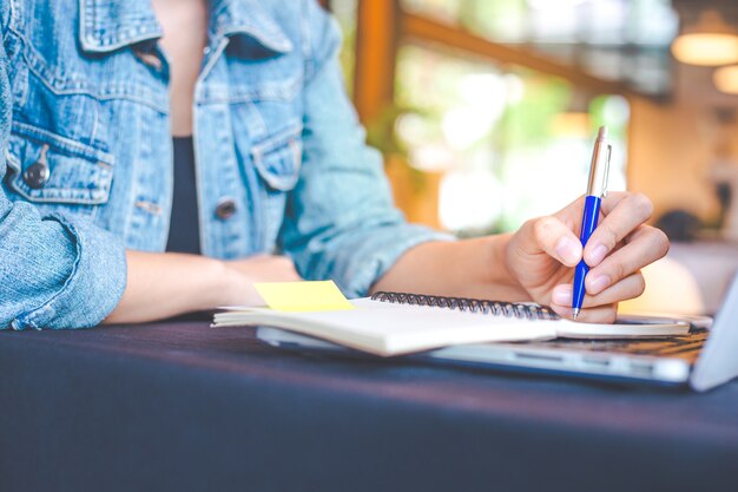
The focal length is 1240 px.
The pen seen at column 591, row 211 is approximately 11 millimeters in width.
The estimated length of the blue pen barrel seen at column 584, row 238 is 85 millimeters.
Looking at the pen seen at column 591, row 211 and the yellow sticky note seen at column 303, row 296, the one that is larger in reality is the pen.
